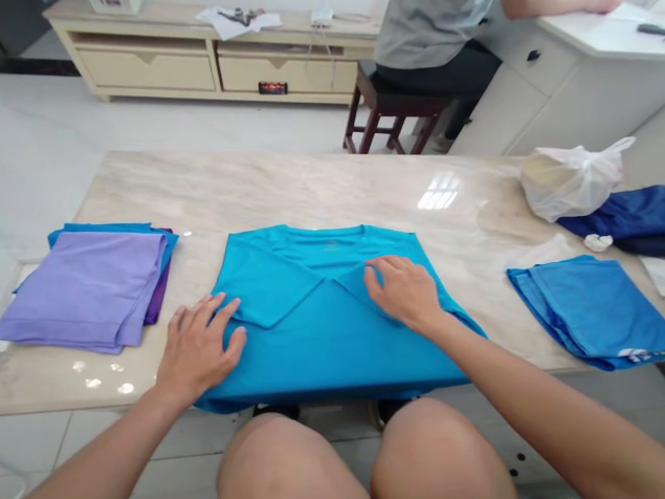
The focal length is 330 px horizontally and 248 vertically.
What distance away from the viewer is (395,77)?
123.5 cm

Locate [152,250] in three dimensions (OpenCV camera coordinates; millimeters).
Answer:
(-287, 4, 508)

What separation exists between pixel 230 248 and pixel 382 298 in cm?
29.9

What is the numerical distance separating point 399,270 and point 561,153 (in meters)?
0.486

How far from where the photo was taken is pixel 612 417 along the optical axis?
261 mm

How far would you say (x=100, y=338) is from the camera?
429mm

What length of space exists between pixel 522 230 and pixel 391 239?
1.008ft

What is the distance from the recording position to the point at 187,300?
50.1cm

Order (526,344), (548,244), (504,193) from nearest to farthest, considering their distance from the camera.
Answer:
(526,344), (548,244), (504,193)

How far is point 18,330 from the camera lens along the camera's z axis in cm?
41.9

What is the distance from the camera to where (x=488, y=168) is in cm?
90.0

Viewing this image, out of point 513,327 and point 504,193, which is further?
point 504,193

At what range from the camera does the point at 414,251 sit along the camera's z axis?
0.628 metres

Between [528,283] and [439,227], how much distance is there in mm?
219

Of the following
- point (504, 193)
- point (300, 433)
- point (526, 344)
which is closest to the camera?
point (300, 433)

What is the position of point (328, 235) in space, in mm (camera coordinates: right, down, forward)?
(-9, -32, 630)

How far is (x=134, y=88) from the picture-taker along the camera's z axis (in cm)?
172.9

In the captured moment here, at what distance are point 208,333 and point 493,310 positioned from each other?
18.38 inches

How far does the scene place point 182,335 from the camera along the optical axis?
0.427 metres

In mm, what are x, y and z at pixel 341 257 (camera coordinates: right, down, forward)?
(15, 22, 589)

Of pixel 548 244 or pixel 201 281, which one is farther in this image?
pixel 548 244

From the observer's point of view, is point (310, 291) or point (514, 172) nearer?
point (310, 291)

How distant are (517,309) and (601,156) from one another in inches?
17.49
